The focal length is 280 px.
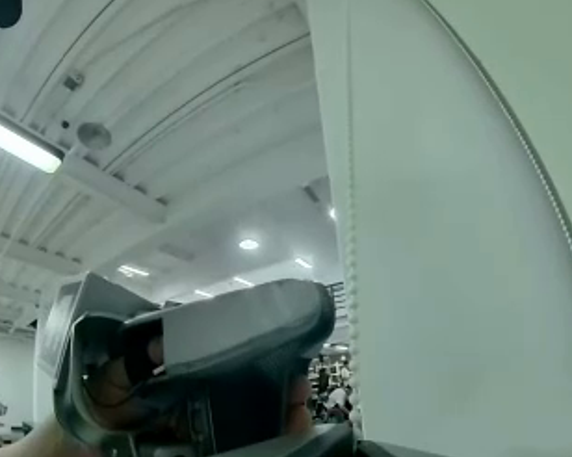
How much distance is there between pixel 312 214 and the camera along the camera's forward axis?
3159 mm

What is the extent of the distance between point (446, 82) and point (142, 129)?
1857 millimetres

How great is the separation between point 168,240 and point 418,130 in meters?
2.548

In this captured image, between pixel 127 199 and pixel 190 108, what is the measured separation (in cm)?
95.5

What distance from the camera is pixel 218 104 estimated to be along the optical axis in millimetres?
1648

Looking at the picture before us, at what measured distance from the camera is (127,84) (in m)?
1.471

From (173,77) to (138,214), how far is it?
1.180 m

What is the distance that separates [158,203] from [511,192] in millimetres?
2520

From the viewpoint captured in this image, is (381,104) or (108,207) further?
(108,207)

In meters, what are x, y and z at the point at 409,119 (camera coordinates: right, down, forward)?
(0.138, -0.133, 0.309)

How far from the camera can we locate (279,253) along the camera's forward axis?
3.323 metres

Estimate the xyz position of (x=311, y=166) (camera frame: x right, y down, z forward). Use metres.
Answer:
(0.154, -0.406, 1.859)

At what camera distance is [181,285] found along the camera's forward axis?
376.1cm

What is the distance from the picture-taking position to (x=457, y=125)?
0.893 feet

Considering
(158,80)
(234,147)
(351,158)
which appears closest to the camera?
(351,158)

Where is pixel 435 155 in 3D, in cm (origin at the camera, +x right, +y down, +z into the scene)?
(15.1, -8.3, 27.1)

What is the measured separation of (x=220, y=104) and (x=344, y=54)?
137.9 cm

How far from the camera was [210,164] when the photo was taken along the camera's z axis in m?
2.064

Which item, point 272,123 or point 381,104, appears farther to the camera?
point 272,123

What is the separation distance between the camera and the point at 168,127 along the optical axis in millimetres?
1757

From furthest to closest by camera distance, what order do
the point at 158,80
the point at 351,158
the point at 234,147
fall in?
the point at 234,147 > the point at 158,80 > the point at 351,158

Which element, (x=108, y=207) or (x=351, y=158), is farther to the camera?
(x=108, y=207)

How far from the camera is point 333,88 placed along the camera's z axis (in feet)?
1.315
